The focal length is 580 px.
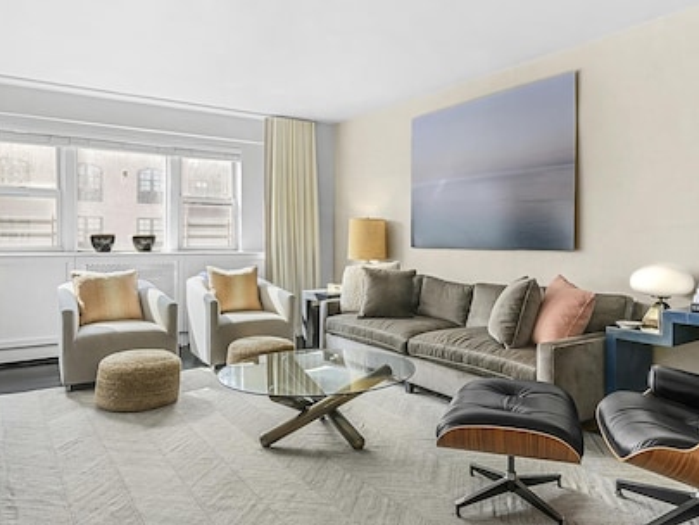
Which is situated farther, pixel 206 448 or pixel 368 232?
pixel 368 232

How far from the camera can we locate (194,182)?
20.1 feet

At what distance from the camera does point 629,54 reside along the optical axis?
11.6 ft

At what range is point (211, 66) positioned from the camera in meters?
4.47

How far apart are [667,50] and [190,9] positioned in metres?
2.83

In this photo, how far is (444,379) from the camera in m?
3.85

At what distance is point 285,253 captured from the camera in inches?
248

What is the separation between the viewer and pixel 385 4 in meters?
3.25

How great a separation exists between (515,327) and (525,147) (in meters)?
1.46

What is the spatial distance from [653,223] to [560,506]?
1.90 metres

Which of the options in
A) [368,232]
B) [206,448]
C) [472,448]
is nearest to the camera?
[472,448]

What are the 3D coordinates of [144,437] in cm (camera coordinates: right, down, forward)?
(-112, 96, 327)

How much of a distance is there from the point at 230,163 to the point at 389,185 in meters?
1.82

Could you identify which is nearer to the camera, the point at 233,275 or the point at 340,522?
the point at 340,522

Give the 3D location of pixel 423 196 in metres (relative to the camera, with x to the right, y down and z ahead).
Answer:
(0.69, -0.61, 5.25)

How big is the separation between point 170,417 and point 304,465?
113 centimetres

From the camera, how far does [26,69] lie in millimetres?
4627

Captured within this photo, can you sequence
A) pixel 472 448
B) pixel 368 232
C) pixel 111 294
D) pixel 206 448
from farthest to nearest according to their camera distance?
pixel 368 232
pixel 111 294
pixel 206 448
pixel 472 448

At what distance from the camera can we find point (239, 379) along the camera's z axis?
10.3 ft

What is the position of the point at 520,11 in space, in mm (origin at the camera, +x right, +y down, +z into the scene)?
(1008, -1479, 3301)

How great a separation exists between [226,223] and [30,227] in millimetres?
1835

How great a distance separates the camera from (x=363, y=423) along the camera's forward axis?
11.5ft
